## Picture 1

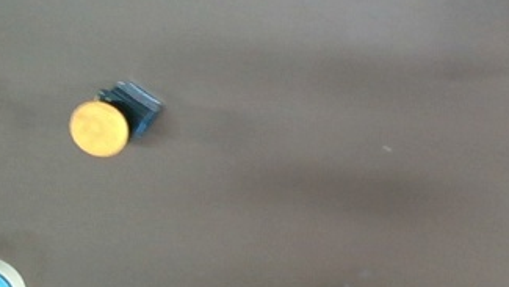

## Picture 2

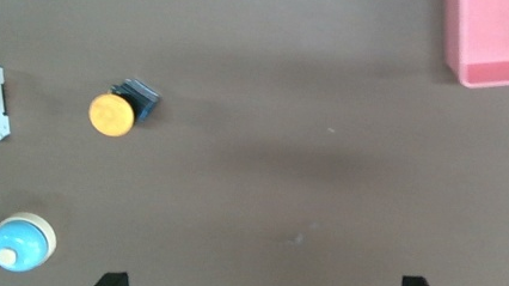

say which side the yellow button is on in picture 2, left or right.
left
